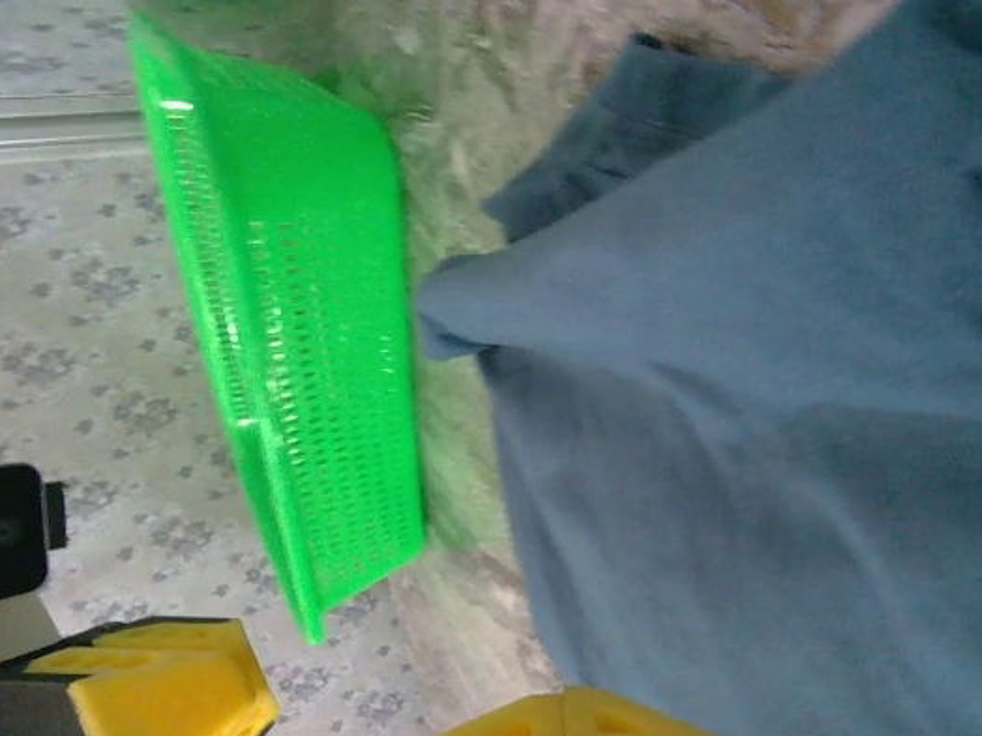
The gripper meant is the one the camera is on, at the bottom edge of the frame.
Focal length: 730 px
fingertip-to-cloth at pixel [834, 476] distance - 7.2 cm
